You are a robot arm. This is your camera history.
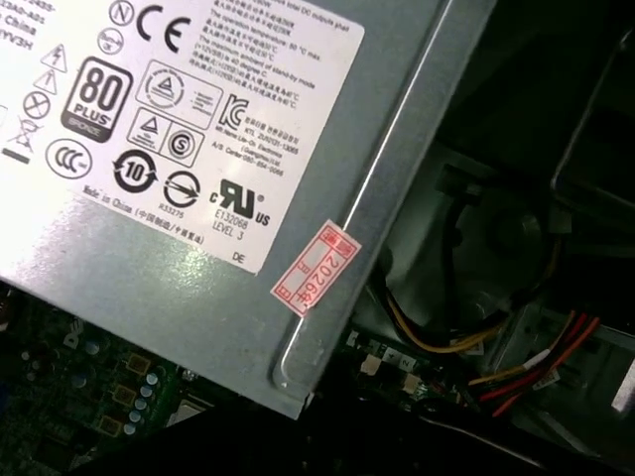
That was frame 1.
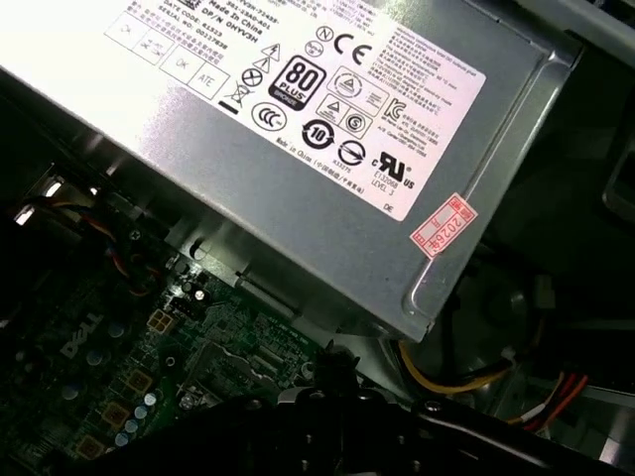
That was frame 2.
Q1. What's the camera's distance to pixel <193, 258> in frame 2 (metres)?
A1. 0.224 m

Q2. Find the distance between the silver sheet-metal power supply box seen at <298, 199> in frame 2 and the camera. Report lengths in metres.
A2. 0.082 m

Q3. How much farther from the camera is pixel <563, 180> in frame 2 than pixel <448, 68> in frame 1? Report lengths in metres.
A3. 0.096 m

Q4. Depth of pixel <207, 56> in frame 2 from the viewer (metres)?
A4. 0.086 m

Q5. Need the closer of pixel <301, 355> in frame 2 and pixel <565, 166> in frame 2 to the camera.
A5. pixel <565, 166> in frame 2

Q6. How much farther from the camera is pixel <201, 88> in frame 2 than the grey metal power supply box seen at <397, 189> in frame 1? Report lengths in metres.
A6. 0.022 m

